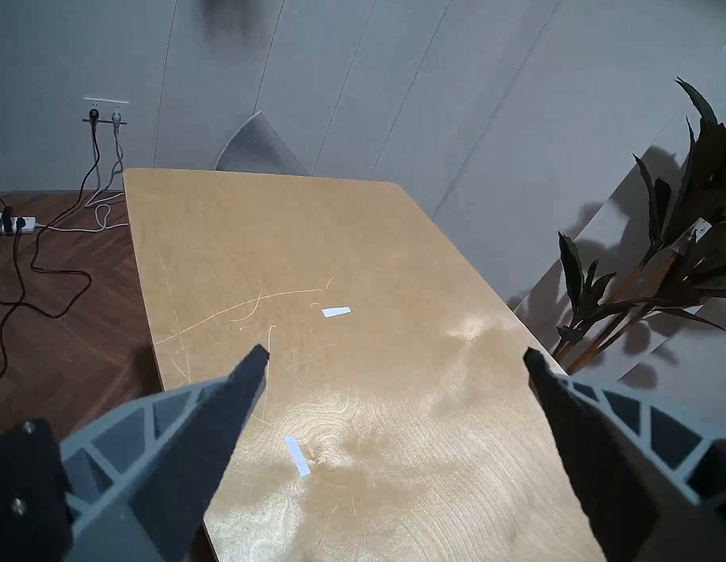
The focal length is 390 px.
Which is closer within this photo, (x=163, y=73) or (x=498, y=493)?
(x=498, y=493)

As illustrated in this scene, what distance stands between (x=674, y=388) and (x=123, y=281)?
83.11 inches

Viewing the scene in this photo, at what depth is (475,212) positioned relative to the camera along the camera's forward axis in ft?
6.592

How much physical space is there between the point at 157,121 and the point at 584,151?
70.76 inches

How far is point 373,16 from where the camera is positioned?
1617 millimetres

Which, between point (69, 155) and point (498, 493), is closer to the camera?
point (498, 493)

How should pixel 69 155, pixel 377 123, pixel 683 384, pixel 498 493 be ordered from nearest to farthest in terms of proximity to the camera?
pixel 498 493
pixel 683 384
pixel 69 155
pixel 377 123

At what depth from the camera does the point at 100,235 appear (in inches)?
57.35

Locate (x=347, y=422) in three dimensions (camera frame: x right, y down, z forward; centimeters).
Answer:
(-2.0, 16.2, 44.1)

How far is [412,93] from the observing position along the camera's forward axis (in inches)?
79.10

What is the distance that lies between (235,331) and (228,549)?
24.0 cm

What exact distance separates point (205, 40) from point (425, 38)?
1.054m

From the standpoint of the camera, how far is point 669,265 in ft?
3.541

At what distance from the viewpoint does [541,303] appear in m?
1.566

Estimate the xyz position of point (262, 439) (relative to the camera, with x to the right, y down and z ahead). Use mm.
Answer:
(-104, 161, 395)

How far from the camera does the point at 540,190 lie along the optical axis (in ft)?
5.544

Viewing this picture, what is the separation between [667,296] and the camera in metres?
1.088

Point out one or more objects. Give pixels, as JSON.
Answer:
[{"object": "power strip", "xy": [8, 224]}]
